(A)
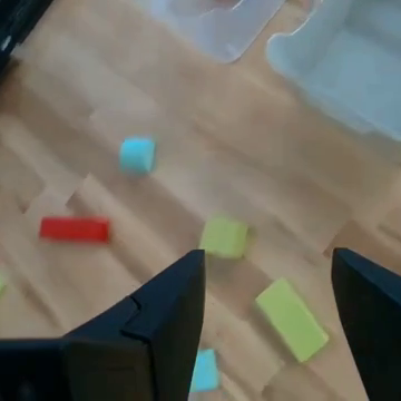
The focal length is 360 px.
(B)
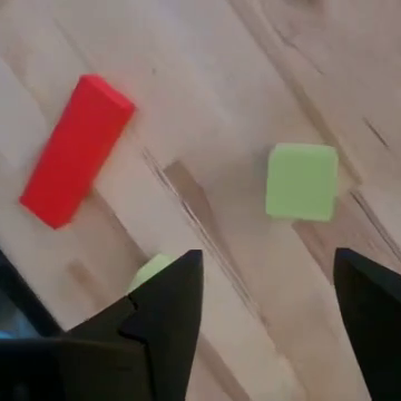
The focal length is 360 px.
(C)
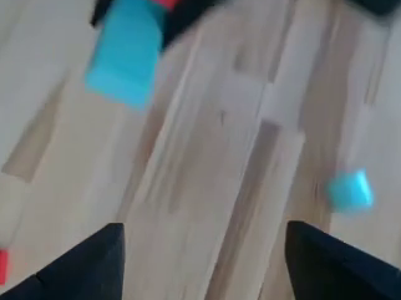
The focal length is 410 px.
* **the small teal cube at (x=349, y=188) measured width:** 4 cm.
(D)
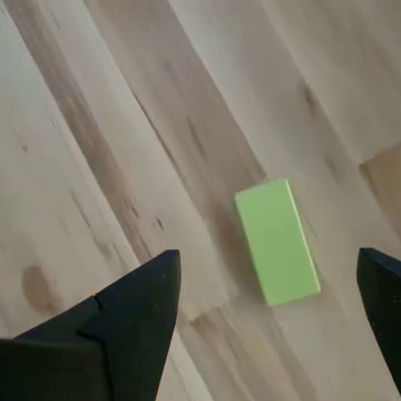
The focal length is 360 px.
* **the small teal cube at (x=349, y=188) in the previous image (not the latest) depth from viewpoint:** 36 cm.
